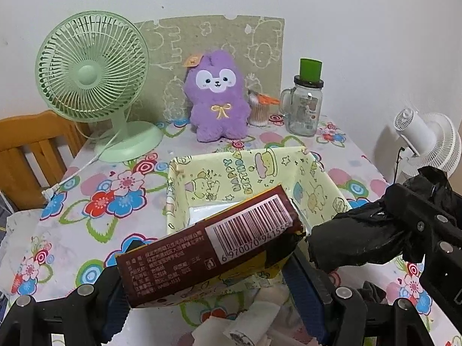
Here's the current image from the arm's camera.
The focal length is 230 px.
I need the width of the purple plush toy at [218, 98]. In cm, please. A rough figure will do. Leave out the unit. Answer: 13
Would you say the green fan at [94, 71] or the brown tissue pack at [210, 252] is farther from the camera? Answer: green fan
